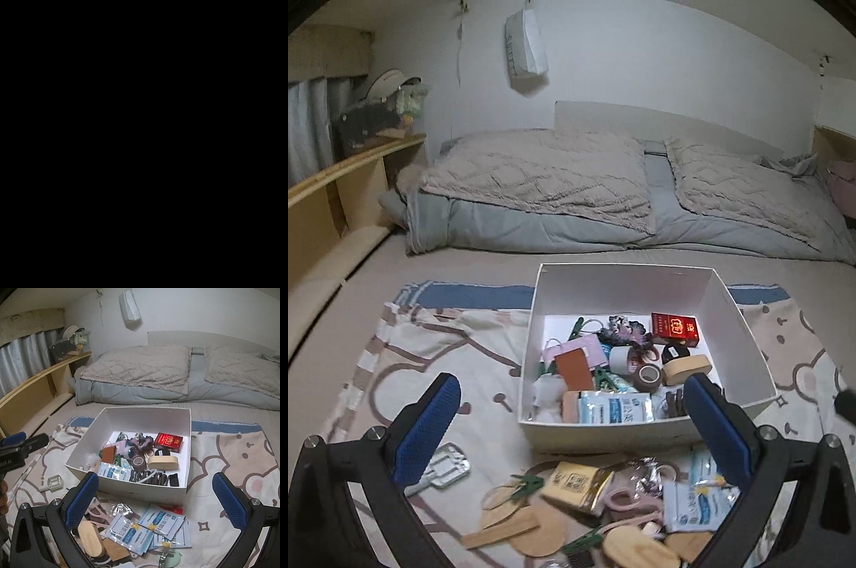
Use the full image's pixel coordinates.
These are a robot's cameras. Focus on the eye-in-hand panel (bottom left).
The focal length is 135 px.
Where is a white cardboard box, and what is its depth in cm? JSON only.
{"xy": [129, 419], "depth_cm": 48.4}
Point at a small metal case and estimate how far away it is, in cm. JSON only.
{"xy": [54, 483], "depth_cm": 34.6}
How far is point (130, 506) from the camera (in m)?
0.309
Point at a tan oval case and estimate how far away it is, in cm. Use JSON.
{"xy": [163, 462], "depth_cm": 36.3}
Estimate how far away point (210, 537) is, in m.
0.220
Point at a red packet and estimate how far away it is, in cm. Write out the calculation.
Pixel: (169, 441)
Opposite edges: (155, 439), (181, 445)
Span in the image = sqrt((181 - 155)^2 + (445 - 439)^2) = 27 px
Actual span ≈ 9.0 cm
Depth = focal length * actual span / span in the image = 135 * 9.0 / 27 = 45.0 cm
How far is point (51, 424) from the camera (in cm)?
63.1
